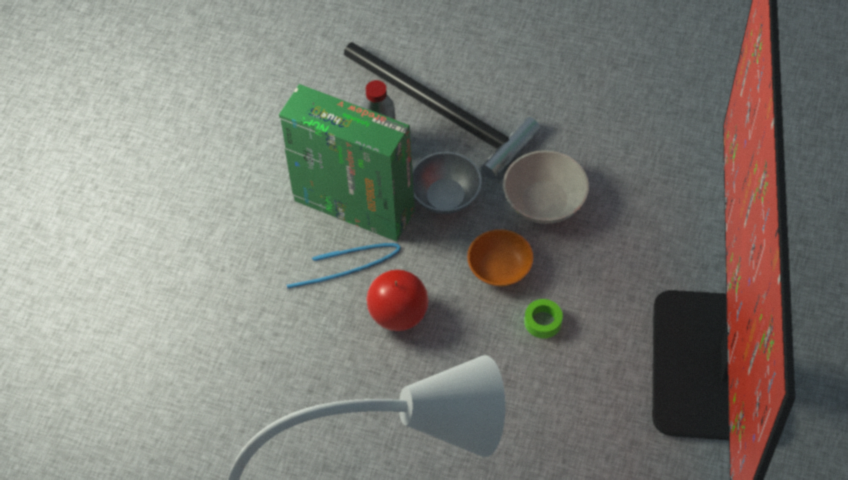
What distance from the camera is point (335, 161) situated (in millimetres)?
2076

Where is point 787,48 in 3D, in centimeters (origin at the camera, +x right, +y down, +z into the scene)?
(55.8, -29.4, 235.0)

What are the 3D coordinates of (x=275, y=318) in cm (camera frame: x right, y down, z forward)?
(-20.5, 10.8, 211.4)

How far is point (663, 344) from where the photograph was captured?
2065mm

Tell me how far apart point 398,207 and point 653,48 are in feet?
1.70

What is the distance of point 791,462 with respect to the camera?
1978 millimetres

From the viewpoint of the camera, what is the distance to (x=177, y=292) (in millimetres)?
2141

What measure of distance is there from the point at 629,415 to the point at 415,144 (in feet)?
1.74

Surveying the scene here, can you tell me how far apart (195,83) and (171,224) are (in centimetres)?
25.8

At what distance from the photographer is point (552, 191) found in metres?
2.21

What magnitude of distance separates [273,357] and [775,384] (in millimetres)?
779

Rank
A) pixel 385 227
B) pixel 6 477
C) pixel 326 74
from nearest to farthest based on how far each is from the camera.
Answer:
pixel 6 477 < pixel 385 227 < pixel 326 74

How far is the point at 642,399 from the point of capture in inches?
80.02

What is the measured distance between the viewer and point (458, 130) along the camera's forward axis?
2281 mm

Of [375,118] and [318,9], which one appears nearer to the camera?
[375,118]

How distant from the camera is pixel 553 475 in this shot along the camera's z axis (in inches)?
77.83

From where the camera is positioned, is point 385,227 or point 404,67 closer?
point 385,227
